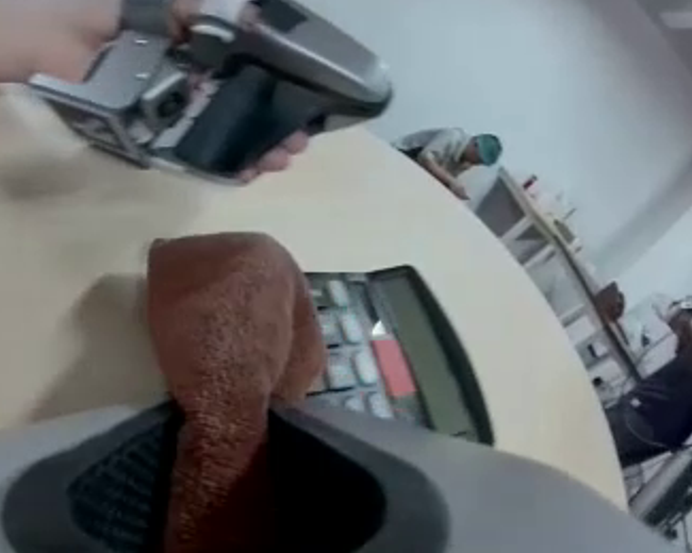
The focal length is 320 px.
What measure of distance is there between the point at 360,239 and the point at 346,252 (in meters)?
0.04

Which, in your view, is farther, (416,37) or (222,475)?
(416,37)

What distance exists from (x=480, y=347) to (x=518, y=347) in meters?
0.11

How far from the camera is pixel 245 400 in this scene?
8.9cm

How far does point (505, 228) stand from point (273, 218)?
10.889 feet

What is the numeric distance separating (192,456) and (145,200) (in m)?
0.16

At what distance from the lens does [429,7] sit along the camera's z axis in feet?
7.32

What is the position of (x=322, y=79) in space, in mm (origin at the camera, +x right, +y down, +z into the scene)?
(-6, -95, 142)

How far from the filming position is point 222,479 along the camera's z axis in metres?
0.08

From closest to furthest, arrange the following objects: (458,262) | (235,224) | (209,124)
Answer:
(209,124), (235,224), (458,262)

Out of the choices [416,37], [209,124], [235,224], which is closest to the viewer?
[209,124]

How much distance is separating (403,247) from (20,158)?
37.7cm

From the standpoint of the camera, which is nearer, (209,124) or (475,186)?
(209,124)

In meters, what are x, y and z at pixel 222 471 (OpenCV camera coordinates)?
(-0.031, 0.057, 0.081)

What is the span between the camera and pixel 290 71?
140 millimetres

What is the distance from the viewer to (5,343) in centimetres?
8.4

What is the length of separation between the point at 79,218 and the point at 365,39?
10.096 feet

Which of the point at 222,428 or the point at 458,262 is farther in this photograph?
the point at 458,262

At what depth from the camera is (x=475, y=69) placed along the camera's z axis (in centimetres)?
246.6

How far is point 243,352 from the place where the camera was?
0.09 meters

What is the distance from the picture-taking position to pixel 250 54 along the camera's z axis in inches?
5.28

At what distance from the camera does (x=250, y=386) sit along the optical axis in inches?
3.61

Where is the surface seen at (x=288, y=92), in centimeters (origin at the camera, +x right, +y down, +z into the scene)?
(-2.8, -10.8, 17.0)
